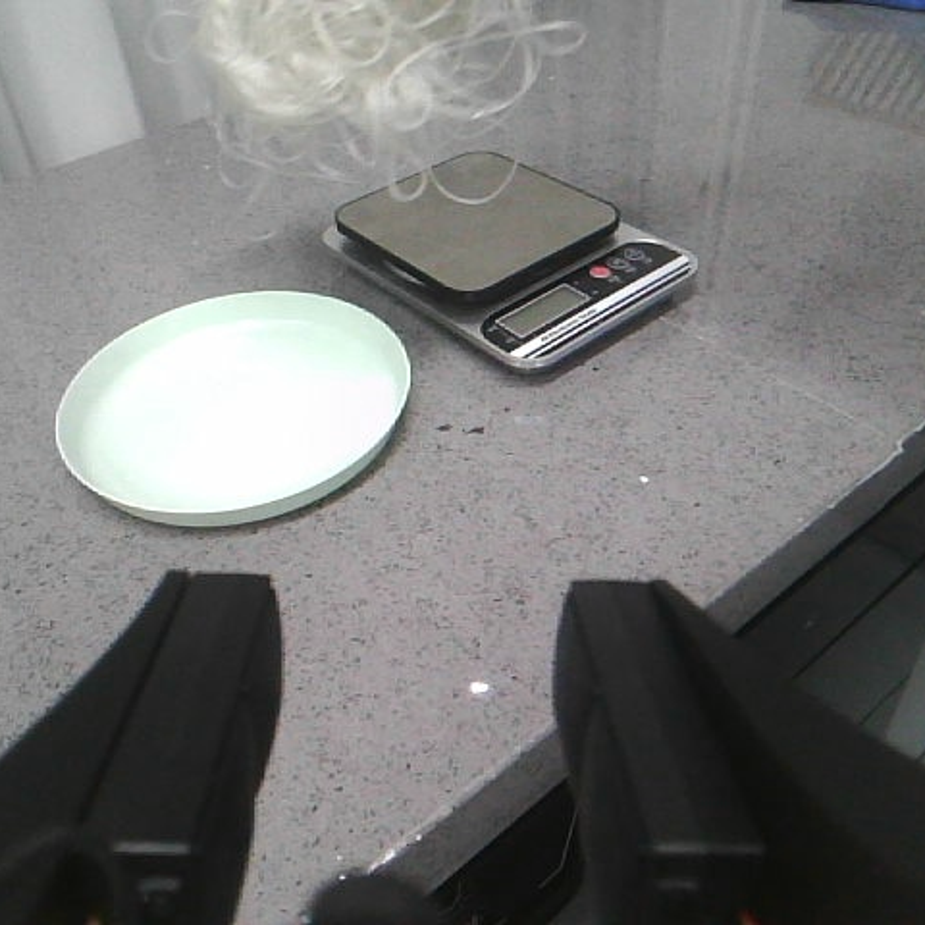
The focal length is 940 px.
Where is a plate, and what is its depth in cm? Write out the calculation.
Position in the image: (239, 405)
Edge pixels: (61, 453), (409, 366)
Size in the image = sqrt((409 - 61)^2 + (453 - 366)^2) = 359 px
Actual size: about 17.8 cm
Distance from the camera = focal length * actual size / size in the image = 940 * 17.8 / 359 = 46.6 cm
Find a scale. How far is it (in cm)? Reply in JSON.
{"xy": [530, 268], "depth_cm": 53.8}
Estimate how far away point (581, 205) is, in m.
0.59
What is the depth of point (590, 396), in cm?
49.8
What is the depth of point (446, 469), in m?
0.46
